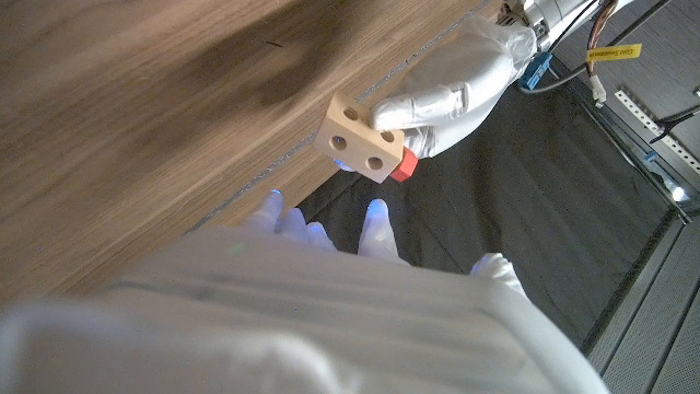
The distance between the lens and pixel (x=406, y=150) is 7.4 inches.
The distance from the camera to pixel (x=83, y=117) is 6.9 inches.
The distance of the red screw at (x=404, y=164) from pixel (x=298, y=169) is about 13.9 inches.
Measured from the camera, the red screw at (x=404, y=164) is 7.3 inches away.
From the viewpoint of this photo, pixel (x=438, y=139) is 9.0 inches away.
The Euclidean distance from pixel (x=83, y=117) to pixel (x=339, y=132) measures 7.2 inches.
